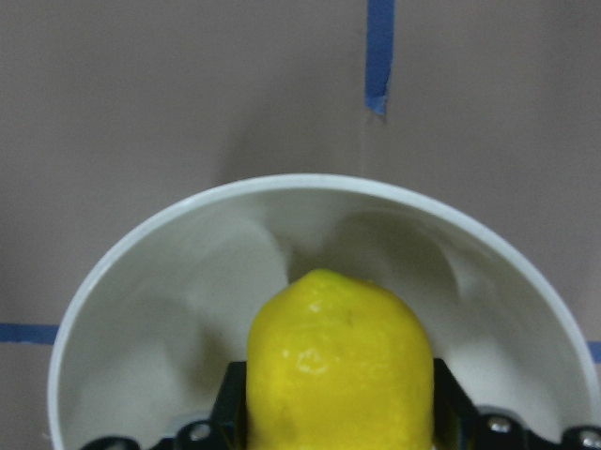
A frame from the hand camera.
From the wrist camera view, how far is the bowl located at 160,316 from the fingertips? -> The straight-line distance between the gripper tips and the bowl located at 160,316 is 68 millimeters.
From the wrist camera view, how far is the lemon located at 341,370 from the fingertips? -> The straight-line distance between the gripper tips and the lemon located at 341,370 is 39 millimeters.
